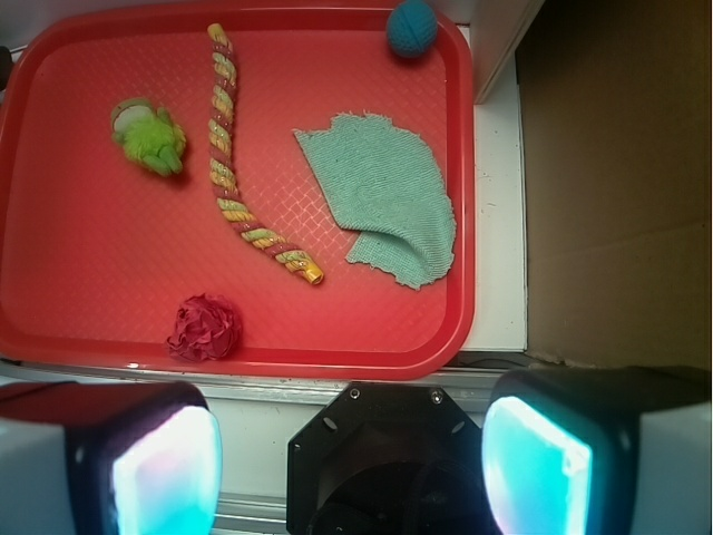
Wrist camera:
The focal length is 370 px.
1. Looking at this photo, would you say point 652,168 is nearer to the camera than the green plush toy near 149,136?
yes
